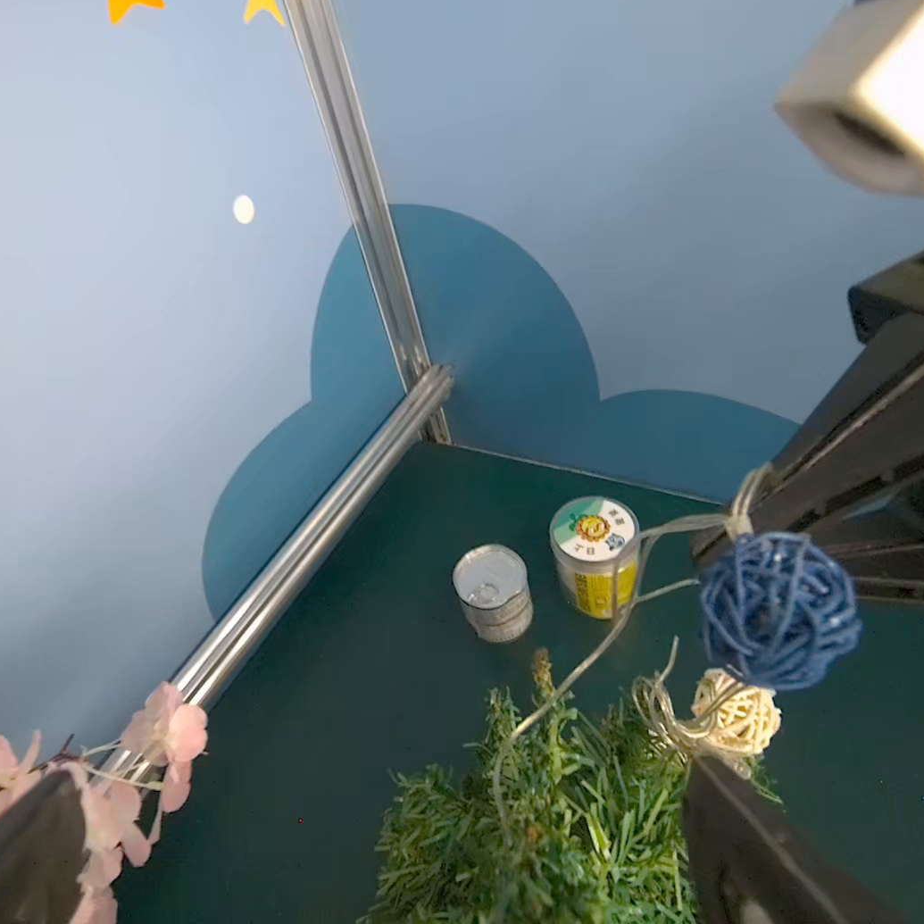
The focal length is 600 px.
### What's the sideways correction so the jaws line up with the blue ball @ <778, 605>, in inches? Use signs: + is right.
+3.5

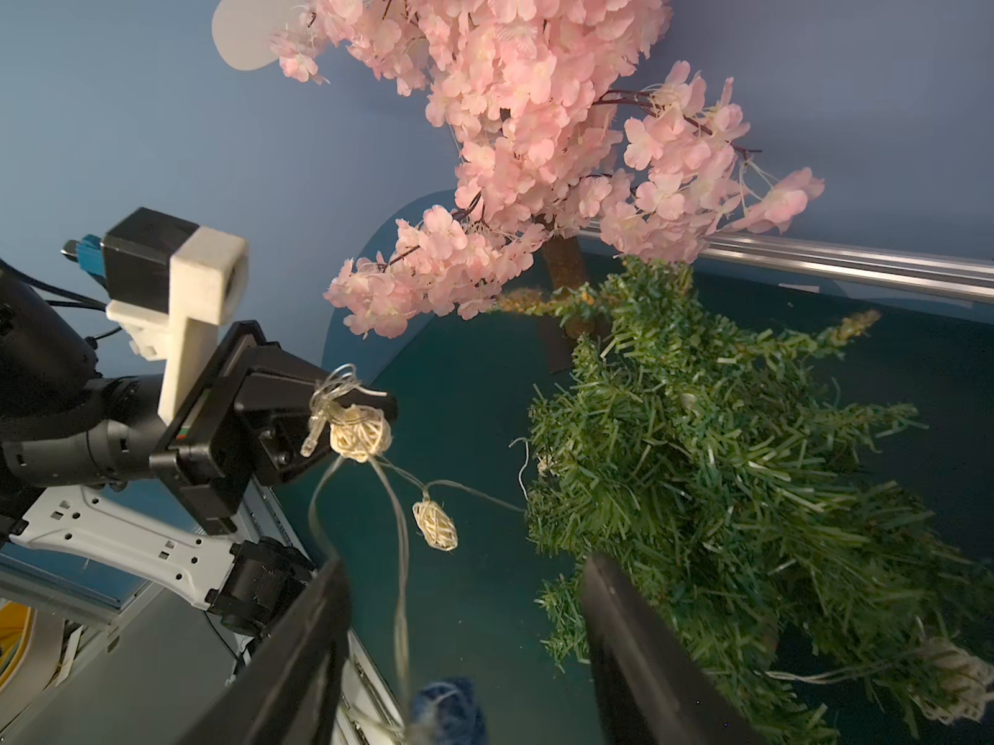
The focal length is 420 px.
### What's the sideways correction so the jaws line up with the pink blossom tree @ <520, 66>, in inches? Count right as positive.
+2.0

